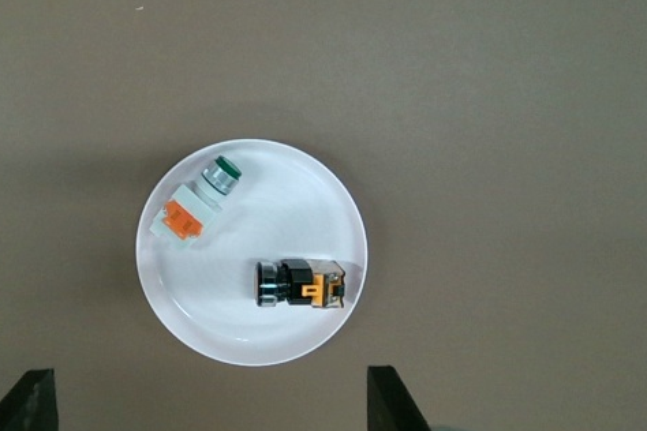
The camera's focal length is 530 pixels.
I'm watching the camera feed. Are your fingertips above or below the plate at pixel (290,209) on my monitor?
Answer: below
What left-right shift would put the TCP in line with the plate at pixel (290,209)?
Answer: 1.9 inches to the right
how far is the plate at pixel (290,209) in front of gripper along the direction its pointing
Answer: 10.6 inches
